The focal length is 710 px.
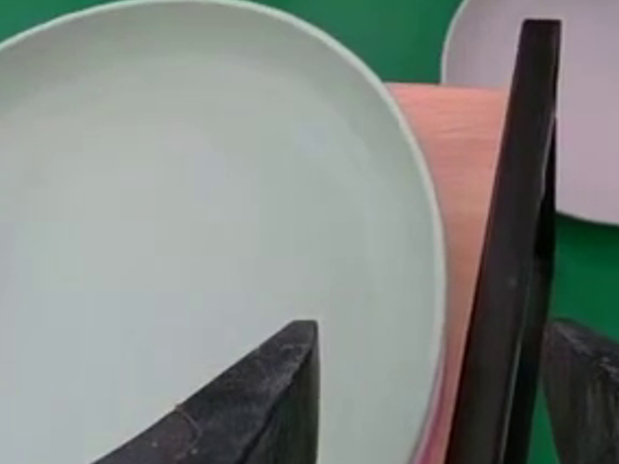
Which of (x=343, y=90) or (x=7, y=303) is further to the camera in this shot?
(x=7, y=303)

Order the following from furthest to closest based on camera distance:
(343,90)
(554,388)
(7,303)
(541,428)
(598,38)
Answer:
(598,38) → (541,428) → (7,303) → (343,90) → (554,388)

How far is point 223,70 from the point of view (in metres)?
0.215

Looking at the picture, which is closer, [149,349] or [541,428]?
[149,349]

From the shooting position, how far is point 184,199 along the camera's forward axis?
0.721 ft

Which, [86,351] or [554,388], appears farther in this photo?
[86,351]

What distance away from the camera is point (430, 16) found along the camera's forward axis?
43.4 centimetres

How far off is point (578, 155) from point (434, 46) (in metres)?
0.115

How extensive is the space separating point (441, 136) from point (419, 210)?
0.260 feet

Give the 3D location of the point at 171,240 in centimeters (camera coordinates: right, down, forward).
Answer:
(-4.1, 0.3, 21.8)

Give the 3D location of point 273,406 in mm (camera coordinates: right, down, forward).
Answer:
(-4, 19, 77)

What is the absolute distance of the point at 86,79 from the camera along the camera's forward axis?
234mm

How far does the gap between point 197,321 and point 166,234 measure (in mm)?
30

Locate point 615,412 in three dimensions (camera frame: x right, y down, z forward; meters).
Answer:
(0.035, 0.021, 0.077)

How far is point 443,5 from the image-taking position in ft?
1.429

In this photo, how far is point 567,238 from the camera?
1.139 feet

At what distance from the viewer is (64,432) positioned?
20.5cm

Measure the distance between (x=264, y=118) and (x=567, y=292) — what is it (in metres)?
0.199

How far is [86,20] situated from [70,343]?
0.099 meters

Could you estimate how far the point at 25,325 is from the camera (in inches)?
8.62

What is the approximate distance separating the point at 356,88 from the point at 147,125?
0.265 ft

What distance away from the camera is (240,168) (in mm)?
212

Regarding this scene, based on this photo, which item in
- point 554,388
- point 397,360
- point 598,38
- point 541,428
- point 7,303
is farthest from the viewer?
point 598,38
